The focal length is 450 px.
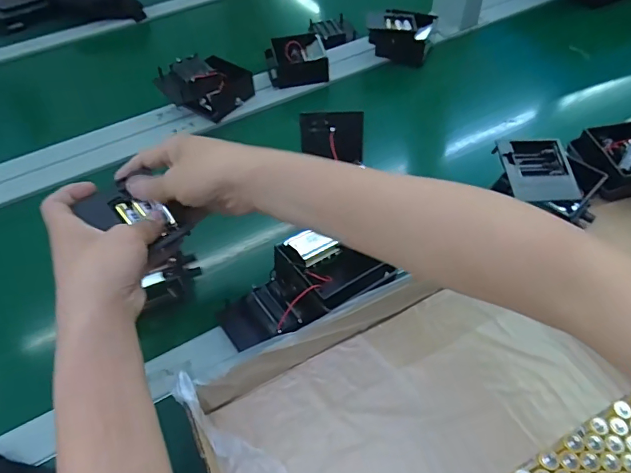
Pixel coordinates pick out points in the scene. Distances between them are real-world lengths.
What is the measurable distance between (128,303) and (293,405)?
0.545ft

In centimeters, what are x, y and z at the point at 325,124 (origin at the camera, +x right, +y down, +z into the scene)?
(1.2, -13.7, 54.9)

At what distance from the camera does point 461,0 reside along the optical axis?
75.8cm

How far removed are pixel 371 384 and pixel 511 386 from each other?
0.405ft

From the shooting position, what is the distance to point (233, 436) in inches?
14.95

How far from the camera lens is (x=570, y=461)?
320 mm

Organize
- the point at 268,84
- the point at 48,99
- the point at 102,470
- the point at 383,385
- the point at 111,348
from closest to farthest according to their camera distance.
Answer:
the point at 102,470, the point at 111,348, the point at 383,385, the point at 268,84, the point at 48,99

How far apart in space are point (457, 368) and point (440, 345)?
0.025 m

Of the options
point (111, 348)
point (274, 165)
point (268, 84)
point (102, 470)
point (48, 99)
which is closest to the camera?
point (102, 470)

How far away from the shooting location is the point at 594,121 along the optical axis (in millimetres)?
718

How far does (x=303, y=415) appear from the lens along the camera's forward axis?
0.390 metres

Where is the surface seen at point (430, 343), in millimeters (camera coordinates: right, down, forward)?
(109, 101, 424)

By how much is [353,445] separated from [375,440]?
0.019 m

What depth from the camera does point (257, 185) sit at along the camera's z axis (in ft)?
1.159

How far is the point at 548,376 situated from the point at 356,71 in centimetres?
53.4

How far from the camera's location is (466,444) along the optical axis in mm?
370

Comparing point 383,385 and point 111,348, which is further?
point 383,385

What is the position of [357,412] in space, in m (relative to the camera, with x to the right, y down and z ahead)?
(0.036, 0.153, 0.390)

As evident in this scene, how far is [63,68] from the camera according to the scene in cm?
118.9

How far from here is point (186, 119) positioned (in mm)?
670

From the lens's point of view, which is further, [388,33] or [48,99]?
[48,99]

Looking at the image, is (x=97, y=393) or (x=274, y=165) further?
(x=274, y=165)

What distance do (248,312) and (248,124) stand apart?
1.190 ft
